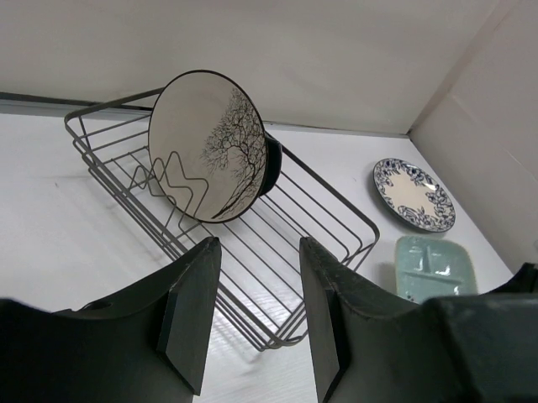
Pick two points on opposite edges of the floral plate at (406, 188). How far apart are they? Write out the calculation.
Physical span ≈ 21.6 cm
Opposite edges: (379, 161), (448, 229)
Span in pixels = √((448 − 379)² + (229 − 161)²) = 97 px
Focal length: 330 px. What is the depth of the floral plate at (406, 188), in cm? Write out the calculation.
Depth = focal length × physical span / span in pixels = 330 × 21.6 / 97 = 73.5 cm
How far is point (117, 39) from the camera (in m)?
0.535
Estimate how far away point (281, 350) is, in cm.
44.0
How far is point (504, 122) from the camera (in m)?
0.772
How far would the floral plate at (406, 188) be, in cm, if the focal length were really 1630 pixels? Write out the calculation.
Depth = focal length × physical span / span in pixels = 1630 × 21.6 / 97 = 363.0 cm
